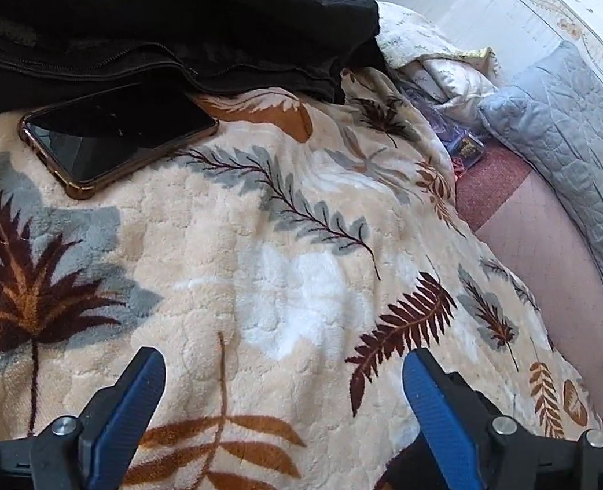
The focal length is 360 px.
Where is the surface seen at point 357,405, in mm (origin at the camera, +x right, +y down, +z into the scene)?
(35, 99, 203)

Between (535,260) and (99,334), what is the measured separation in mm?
723

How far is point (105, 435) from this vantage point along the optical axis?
0.204 ft

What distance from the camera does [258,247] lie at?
23.1cm

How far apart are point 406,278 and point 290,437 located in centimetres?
21.5

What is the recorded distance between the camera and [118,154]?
20.3 centimetres

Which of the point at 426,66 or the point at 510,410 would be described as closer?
the point at 510,410

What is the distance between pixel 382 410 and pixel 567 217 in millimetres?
634

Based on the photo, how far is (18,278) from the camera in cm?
12.6

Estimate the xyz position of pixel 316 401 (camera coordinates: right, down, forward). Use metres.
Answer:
(0.009, 0.085, 0.182)

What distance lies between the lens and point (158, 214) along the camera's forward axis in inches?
7.82

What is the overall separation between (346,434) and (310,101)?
393 millimetres

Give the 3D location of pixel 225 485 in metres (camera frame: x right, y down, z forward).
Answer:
(-0.032, 0.105, 0.128)

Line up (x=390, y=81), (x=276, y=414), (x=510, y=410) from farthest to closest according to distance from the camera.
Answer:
(x=390, y=81) > (x=510, y=410) > (x=276, y=414)

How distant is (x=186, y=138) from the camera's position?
0.253 m

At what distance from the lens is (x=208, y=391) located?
15.1 cm

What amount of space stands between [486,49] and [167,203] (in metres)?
0.803

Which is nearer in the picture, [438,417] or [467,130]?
[438,417]

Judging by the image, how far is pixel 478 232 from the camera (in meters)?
0.641

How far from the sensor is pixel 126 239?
17.5 cm

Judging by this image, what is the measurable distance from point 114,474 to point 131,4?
31.2 cm

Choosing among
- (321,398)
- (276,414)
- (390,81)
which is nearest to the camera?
(276,414)

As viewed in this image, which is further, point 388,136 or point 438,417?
point 388,136
